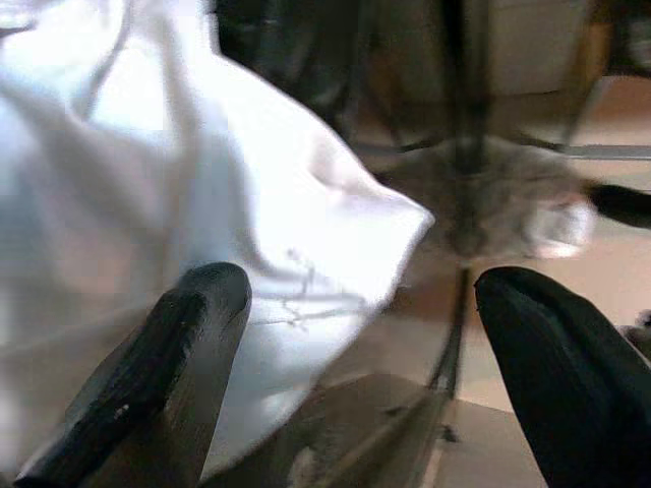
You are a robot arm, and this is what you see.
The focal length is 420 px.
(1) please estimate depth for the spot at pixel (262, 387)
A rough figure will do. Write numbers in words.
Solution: five inches
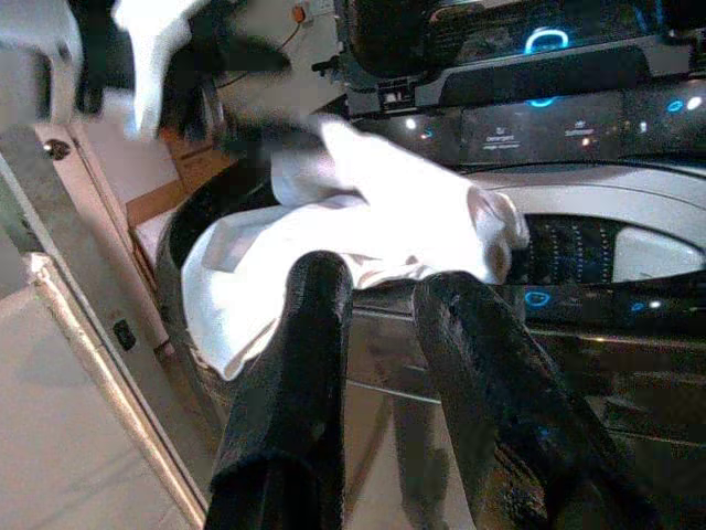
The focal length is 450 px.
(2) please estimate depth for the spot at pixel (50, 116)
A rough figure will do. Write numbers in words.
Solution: nine inches
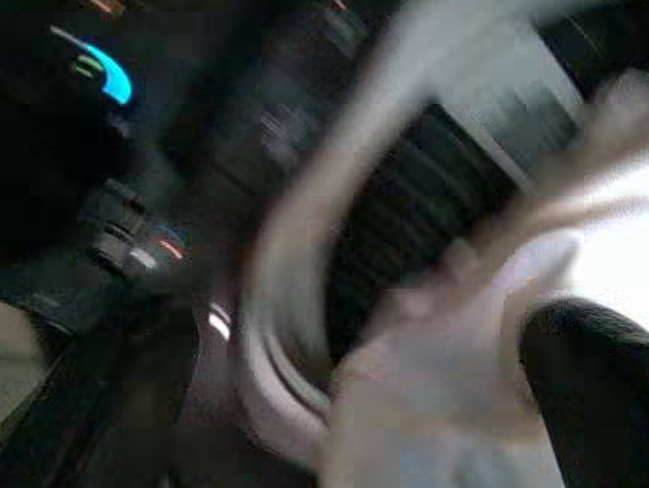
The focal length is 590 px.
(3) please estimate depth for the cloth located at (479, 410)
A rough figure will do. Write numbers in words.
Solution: four inches
